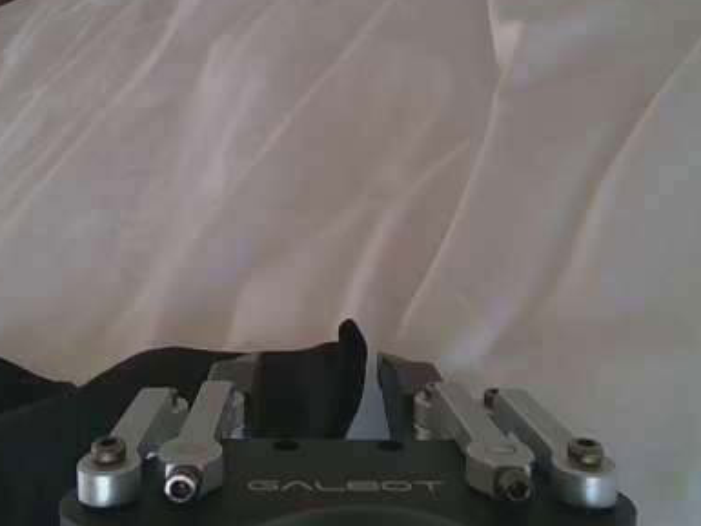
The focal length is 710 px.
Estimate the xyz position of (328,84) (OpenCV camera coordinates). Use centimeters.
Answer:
(-1.3, -10.2, 40.3)

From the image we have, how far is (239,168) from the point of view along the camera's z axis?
38.8 centimetres

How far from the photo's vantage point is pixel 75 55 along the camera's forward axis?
2.316ft

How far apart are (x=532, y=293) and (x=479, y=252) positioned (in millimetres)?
26

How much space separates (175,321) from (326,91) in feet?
0.53

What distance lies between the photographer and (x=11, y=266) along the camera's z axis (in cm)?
42.2

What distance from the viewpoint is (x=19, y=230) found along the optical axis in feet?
1.47

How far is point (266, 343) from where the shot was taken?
274mm

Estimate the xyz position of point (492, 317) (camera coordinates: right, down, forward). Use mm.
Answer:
(43, 16, 224)

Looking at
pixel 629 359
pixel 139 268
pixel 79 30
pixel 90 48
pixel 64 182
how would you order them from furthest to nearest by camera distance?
pixel 79 30 > pixel 90 48 > pixel 64 182 > pixel 139 268 > pixel 629 359

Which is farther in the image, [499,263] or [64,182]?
[64,182]

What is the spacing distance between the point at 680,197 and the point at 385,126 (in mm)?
156

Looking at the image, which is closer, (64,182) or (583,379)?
(583,379)

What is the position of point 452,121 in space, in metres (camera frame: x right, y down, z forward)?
(0.047, -0.066, 0.331)

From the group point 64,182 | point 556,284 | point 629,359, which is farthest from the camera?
point 64,182

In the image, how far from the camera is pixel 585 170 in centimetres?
25.4

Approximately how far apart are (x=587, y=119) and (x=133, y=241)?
251 mm

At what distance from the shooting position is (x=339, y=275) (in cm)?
27.8

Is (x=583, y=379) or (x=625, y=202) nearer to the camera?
(x=583, y=379)

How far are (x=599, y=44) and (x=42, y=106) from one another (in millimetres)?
504

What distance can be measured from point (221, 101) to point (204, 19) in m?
0.16

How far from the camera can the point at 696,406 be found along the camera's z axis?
0.19 metres

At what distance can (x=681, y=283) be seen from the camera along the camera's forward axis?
8.24 inches
